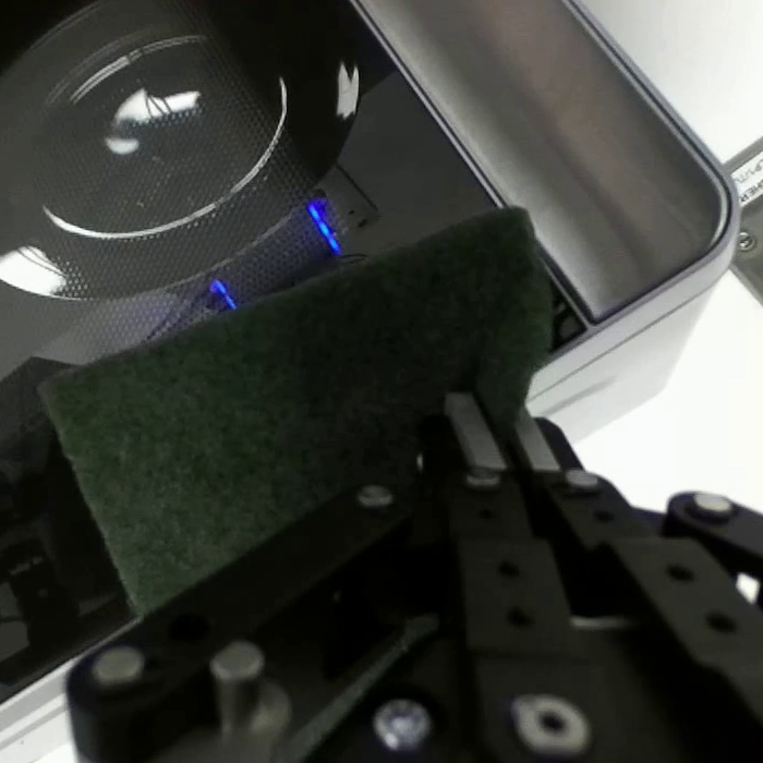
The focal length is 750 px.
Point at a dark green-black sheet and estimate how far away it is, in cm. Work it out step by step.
Location: (293, 414)
Endpoints: (85, 503), (552, 293)
Size in the image = √((552 - 85)² + (503 - 293)²) = 512 px
True size ≈ 11.6 cm
Depth = focal length · true size / size in the image = 750 · 11.6 / 512 = 17.0 cm
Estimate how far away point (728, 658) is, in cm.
8.0
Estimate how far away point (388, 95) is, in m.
0.19
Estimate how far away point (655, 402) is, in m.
0.42
